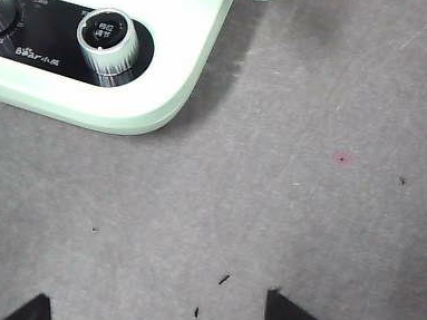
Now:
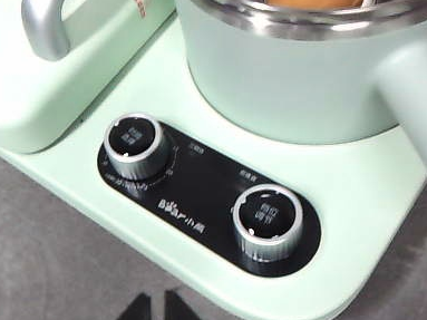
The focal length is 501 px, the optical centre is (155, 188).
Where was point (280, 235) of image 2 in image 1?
[119, 43]
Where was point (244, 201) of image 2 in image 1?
[85, 24]
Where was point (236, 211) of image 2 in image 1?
[80, 34]
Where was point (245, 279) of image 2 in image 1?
[100, 91]
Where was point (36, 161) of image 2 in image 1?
out of view
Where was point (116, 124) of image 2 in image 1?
out of view
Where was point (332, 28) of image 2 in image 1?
out of view
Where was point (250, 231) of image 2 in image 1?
[94, 46]
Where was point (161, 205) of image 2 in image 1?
[17, 52]
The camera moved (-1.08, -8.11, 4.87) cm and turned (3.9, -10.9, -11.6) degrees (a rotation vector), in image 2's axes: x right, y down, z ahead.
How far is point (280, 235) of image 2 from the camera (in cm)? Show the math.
In image 1: (119, 43)
Lens distortion: small
Without the rotation = (119, 43) rotated by (-3.9, 10.9, 11.6) degrees = (240, 83)
Disparity in y = 83 − 235 = -152 px
Pixels from centre = 83 − 188 = -105 px
Depth = (focal length × move down − pixels from centre × move ahead) ÷ disparity = (501 × (-8.11) − (-105) × 4.87) ÷ (-152) = (-4063.11 − (-511.35)) ÷ (-152) = -3551.76 ÷ (-152) = 23.4 cm
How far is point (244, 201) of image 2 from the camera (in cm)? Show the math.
In image 1: (85, 24)
Lens distortion: small
Without the rotation = (85, 24) rotated by (-3.9, 10.9, 11.6) degrees = (211, 60)
Disparity in y = 60 − 201 = -141 px
Pixels from centre = 60 − 188 = -128 px
Depth = (focal length × move down − pixels from centre × move ahead) ÷ disparity = (501 × (-8.11) − (-128) × 4.87) ÷ (-141) = (-4063.11 − (-623.36)) ÷ (-141) = -3439.75 ÷ (-141) = 24.4 cm
